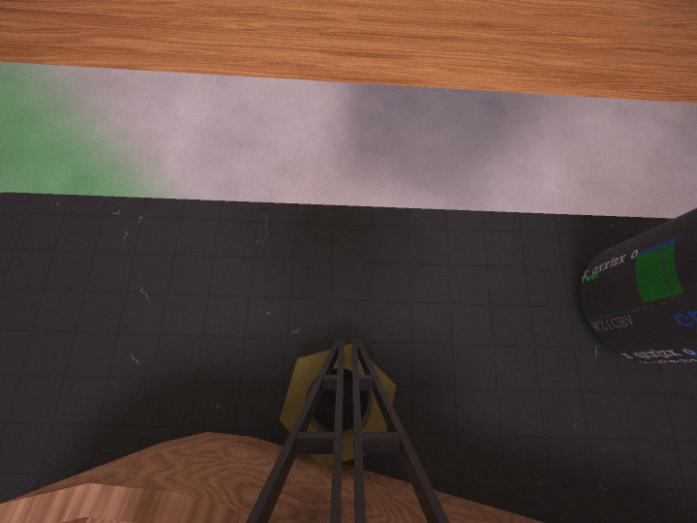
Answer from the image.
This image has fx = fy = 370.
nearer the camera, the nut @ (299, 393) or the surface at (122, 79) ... the nut @ (299, 393)
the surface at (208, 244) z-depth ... 17 cm
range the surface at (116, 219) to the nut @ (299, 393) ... 12 cm
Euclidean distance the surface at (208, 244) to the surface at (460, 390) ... 13 cm
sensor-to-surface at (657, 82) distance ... 114 cm
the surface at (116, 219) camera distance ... 18 cm
